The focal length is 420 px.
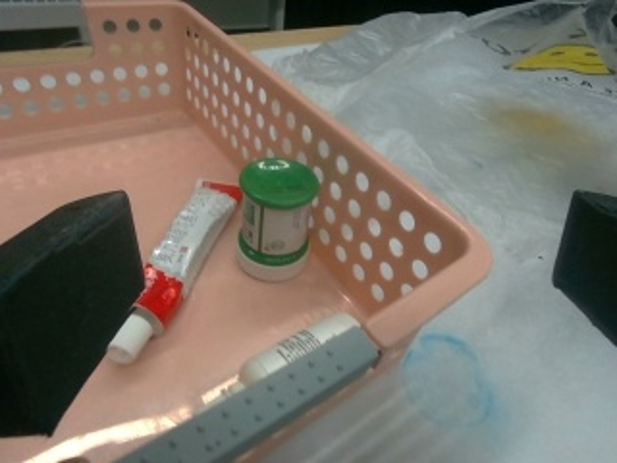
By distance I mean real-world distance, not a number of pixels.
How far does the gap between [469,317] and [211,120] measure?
0.722ft

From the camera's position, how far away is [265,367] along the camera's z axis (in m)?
0.161

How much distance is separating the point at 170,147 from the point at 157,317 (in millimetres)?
158

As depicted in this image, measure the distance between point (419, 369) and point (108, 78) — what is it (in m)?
0.282

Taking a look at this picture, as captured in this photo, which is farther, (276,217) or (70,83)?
(70,83)

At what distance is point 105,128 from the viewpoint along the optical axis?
31.6 centimetres

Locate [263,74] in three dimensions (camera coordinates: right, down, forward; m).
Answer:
(-0.025, -0.088, 0.236)

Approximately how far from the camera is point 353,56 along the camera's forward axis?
0.431 meters

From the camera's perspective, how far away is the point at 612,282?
0.071 m

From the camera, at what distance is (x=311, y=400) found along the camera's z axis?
0.341ft

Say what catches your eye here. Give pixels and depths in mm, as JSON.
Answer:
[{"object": "grey handle", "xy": [276, 406], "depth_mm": 100}, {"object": "tube", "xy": [180, 255], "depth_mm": 215}]

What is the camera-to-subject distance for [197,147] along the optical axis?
0.313m

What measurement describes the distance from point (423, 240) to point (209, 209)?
0.129 metres

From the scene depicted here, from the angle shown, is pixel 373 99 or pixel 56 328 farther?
pixel 373 99

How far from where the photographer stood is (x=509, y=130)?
1.295ft

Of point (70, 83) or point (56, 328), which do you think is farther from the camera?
point (70, 83)

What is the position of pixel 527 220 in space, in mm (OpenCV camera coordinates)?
(159, -8, 297)

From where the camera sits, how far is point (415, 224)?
6.83 inches
